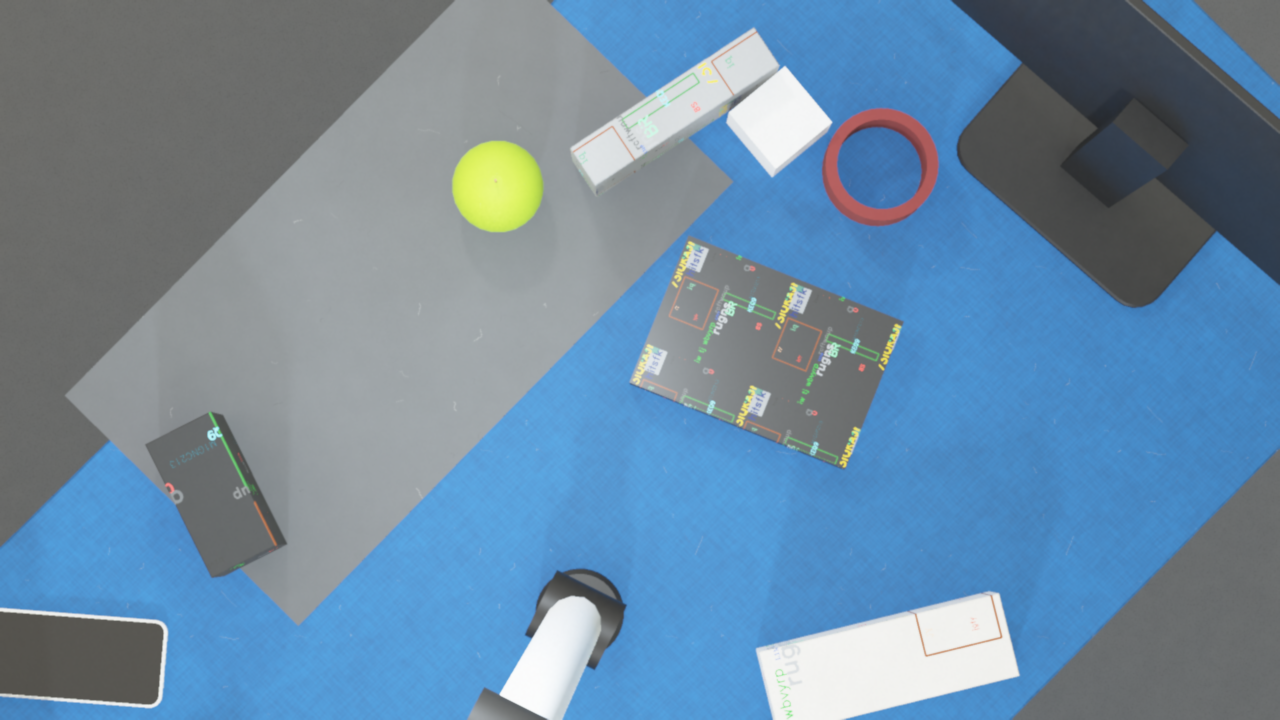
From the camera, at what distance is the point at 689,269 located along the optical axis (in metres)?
2.425

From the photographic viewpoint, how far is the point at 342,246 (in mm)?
2455

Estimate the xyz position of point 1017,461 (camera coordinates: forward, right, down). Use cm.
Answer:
(244.7, 32.2, 8.7)

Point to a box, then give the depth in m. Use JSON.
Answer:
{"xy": [674, 112], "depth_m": 2.373}

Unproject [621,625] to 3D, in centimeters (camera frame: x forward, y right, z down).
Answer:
(240.7, -1.6, 22.3)

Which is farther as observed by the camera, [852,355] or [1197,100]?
[852,355]

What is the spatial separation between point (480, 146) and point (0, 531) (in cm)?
116.1

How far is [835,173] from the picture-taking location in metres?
2.412

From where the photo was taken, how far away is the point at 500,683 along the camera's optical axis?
2.435m

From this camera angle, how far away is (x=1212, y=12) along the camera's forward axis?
11.025 feet

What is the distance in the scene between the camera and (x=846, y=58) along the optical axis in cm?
246.6

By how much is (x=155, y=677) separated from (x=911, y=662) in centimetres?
63.7

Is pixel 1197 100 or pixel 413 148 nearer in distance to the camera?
pixel 1197 100

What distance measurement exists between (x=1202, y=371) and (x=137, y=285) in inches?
54.76

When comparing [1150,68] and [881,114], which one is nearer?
[1150,68]

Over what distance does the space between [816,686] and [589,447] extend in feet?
0.927

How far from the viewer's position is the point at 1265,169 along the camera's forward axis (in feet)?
6.834

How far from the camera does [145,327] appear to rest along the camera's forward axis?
2.450 m
